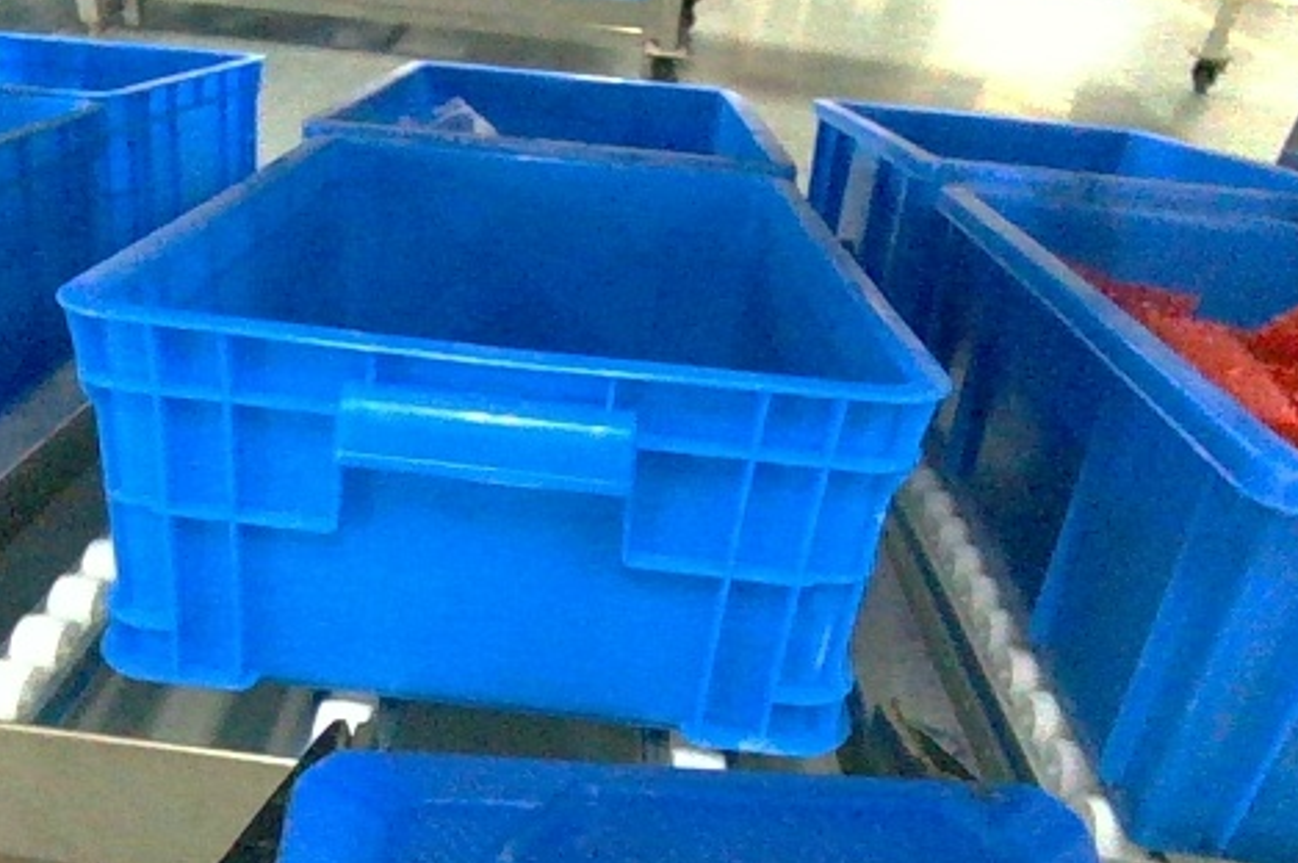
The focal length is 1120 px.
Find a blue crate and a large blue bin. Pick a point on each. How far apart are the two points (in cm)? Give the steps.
Blue crate: pixel (482, 452), depth ~ 38.0 cm
Large blue bin: pixel (1196, 560), depth ~ 39.2 cm
Difference across the image ~ 25.3 cm
Depth difference = 39.2 - 38.0 = 1.2 cm
Straight-line distance = sqrt(difference across the image**2 + depth difference**2) = sqrt(25.3**2 + 1.2**2) = 25.3 cm
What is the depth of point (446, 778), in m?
0.070
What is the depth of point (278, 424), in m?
0.398
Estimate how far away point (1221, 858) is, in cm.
42.3
